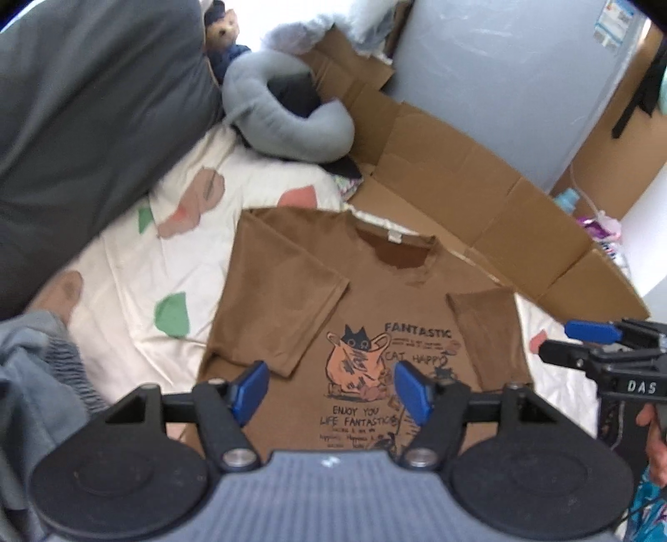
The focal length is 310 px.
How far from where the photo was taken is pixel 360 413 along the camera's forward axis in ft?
1.170

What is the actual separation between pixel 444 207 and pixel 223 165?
1.524 ft

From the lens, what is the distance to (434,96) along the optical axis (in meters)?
0.501

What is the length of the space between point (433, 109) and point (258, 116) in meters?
0.354

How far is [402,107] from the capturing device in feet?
1.753

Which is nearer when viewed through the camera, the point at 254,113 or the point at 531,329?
the point at 254,113

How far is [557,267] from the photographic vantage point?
1.667 ft

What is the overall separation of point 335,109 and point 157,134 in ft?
1.125

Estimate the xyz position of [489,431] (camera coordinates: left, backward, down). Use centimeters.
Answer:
(-23.9, -37.4, 20.9)

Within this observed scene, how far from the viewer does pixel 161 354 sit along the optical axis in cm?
33.0

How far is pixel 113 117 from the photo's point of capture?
305 millimetres

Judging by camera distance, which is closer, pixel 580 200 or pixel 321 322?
pixel 321 322

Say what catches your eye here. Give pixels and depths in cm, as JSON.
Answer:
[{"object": "shirt", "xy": [375, 309], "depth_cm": 44.8}, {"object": "bed", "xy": [125, 267], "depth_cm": 38.2}]

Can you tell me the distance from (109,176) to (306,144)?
0.333 metres

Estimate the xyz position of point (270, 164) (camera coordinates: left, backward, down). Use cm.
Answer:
(10.1, -49.1, -22.2)

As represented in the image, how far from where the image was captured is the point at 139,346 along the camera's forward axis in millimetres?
325

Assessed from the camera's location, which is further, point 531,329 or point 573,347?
point 531,329

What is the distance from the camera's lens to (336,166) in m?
0.570
